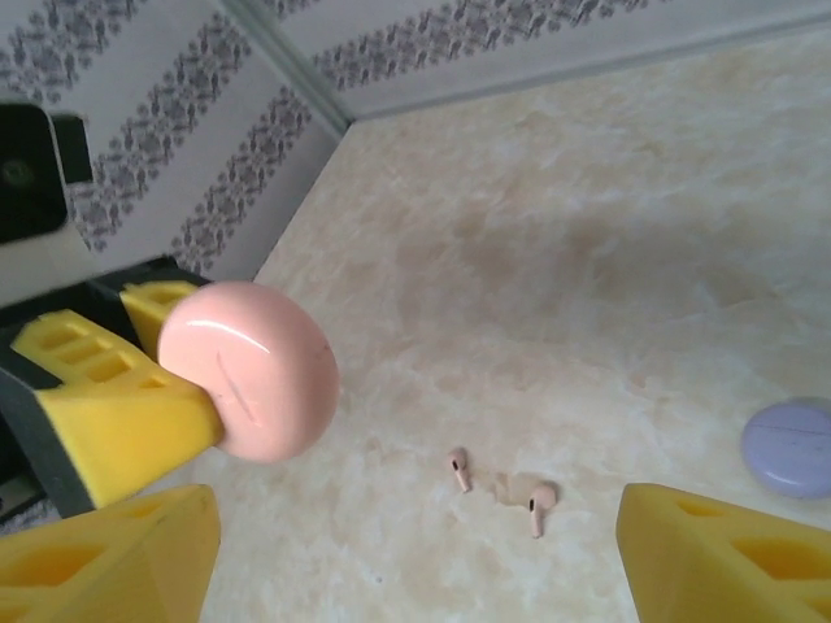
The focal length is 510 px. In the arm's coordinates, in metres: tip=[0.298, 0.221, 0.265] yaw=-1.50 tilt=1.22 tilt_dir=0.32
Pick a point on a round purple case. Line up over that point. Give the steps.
Round purple case: at (786, 440)
Where the gripper would land: below the image
Error right in the image ≈ 0.075 m
Error up in the image ≈ 0.085 m
Image right, in the arm's axes = (cos(yaw), sin(yaw)) = (cos(-1.50), sin(-1.50)) = (0.071, -0.997)
Image up, in the arm's axes = (-sin(yaw), cos(yaw)) = (0.997, 0.071)
Move = error right · image right + error up · image up = 0.075 · (0.071, -0.997) + 0.085 · (0.997, 0.071) = (0.090, -0.069) m
Goal = tip + move = (0.298, 0.221) + (0.090, -0.069) = (0.388, 0.152) m
Distance to move = √(0.090² + (-0.069)²) = 0.113 m
Lined up already (within 0.02 m)? 0.113 ≥ 0.02, so no
